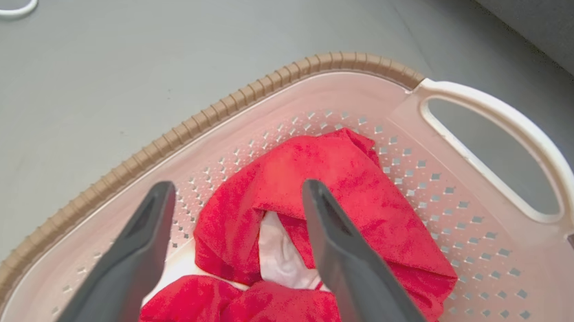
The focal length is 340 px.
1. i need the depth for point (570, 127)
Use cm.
41 cm.
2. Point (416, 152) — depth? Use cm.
24 cm.
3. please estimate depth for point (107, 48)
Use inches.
15 in.
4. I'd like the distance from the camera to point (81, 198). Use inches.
6 in.
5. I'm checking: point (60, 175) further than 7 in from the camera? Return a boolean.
True
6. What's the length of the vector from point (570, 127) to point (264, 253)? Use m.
0.38 m.
